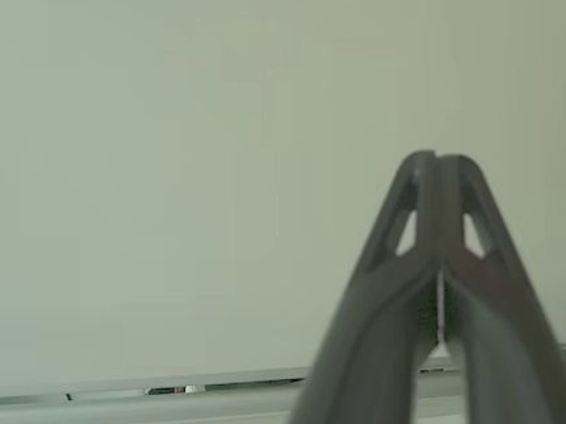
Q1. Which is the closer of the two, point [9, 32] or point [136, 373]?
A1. Point [9, 32] is the nearer one.

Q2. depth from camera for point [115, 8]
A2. Approximately 27.5 inches.

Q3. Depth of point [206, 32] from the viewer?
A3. It's about 28.0 inches away.

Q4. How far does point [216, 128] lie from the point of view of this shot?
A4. Roughly 31.0 inches from the viewpoint.

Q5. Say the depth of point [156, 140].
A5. Somewhere near 31.4 inches.

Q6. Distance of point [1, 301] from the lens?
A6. I'd estimate 37.2 inches.

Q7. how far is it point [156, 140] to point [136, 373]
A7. Roughly 15.5 inches in a straight line.

